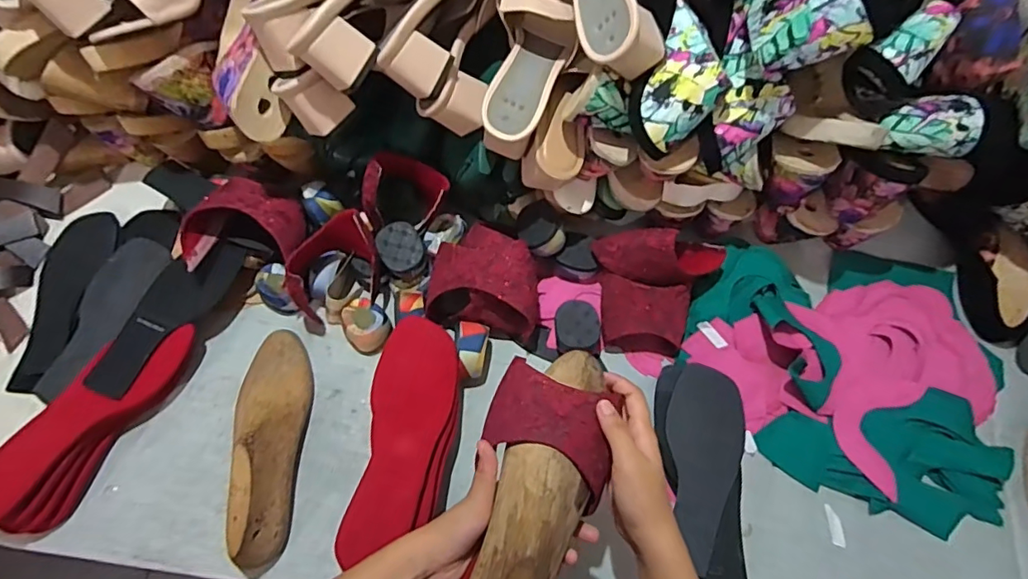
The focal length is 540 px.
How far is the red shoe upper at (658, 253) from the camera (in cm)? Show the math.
Opposite edges: (593, 254), (725, 254)
Real size ≈ 14.9 cm
Size in pixels = 725 − 593 = 132 px
Depth = focal length × real size / size in pixels = 540 × 14.9 / 132 = 61.0 cm
